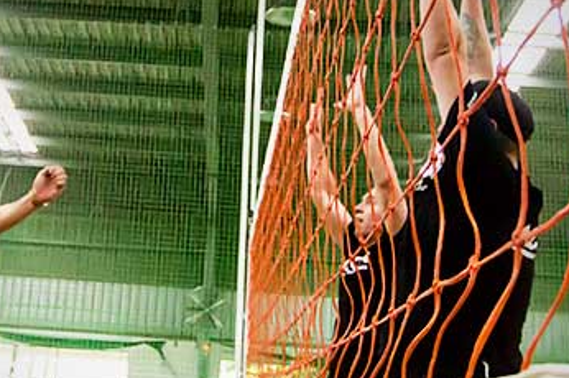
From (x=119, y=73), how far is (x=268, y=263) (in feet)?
17.0

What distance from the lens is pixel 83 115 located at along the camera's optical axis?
820 centimetres

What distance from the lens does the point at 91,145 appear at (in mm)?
8259

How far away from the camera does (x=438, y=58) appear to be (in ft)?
5.11

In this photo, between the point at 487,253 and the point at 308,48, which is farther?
the point at 308,48

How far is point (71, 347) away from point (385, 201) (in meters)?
8.76

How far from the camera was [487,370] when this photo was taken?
4.46 feet

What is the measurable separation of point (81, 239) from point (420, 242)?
23.9ft

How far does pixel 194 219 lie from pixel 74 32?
2.37 meters

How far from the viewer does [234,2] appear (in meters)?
7.49

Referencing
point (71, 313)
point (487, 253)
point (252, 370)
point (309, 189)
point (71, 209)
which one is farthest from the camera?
point (71, 313)

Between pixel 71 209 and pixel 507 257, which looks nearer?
pixel 507 257

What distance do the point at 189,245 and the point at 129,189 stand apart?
51.4 inches

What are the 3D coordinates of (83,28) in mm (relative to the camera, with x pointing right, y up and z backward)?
(-2132, 1685, -7762)

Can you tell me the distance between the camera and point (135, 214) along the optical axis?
7.44 metres

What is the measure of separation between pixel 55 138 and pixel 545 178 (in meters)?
5.61

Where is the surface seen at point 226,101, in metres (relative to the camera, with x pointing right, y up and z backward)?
(-0.69, 1.01, -8.57)

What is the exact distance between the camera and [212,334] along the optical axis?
34.6 ft

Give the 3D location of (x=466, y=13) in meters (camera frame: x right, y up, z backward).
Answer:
(0.38, 0.36, -1.60)

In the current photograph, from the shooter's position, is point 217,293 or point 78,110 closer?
point 78,110

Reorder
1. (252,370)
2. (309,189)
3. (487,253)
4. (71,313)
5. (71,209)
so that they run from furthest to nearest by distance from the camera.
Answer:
(71,313) > (71,209) > (252,370) > (309,189) > (487,253)

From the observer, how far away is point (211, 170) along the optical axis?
24.7 ft

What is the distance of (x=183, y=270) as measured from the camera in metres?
8.61
